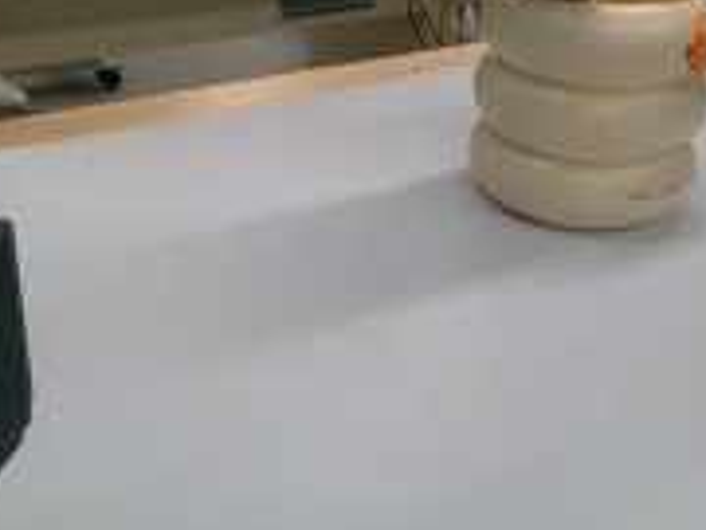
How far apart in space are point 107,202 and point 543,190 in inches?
7.69

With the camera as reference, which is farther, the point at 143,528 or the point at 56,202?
the point at 56,202

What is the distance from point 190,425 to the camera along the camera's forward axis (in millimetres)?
265

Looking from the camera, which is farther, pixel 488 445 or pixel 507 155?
pixel 507 155

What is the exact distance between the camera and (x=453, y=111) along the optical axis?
0.493 meters

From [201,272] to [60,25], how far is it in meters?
1.246

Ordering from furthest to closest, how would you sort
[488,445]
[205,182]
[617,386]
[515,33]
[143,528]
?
[205,182], [515,33], [617,386], [488,445], [143,528]

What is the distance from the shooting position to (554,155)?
0.358 meters

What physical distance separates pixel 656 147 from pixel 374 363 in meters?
0.155

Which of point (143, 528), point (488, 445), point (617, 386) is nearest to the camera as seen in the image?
point (143, 528)

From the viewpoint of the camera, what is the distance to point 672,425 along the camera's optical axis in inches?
10.68

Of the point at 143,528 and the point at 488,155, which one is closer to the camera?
the point at 143,528

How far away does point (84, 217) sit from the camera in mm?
375

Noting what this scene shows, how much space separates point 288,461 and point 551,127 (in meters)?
0.181

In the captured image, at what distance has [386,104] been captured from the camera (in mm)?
503

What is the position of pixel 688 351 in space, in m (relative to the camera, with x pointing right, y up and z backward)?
(0.117, -0.030, -0.304)

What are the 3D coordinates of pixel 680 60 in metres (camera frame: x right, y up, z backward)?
(0.128, 0.080, -0.331)

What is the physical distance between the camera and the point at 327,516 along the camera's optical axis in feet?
0.777

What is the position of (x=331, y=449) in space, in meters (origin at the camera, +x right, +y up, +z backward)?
(-0.007, -0.054, -0.258)

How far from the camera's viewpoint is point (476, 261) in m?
0.352

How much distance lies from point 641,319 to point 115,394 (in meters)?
0.189

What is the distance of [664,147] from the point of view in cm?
35.4

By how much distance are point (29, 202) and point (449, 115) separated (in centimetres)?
23.6
